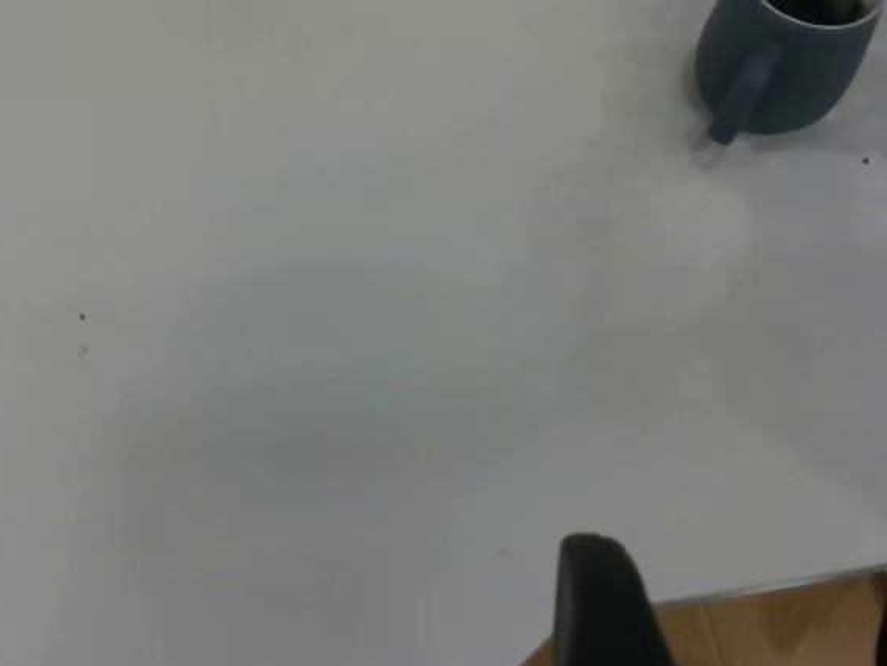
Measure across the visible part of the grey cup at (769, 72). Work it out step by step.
True span ~ 9.3 cm
Opposite edges: (694, 72), (856, 72)
Span in the image = 856 - 694 = 162 px
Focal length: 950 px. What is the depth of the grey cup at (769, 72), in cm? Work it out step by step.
Depth = focal length * true span / span in the image = 950 * 9.3 / 162 = 54.5 cm
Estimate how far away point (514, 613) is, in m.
0.475
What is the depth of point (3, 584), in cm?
47.7
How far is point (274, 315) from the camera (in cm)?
54.3
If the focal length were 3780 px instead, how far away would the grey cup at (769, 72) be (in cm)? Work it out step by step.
Depth = focal length * true span / span in the image = 3780 * 9.3 / 162 = 217.0 cm
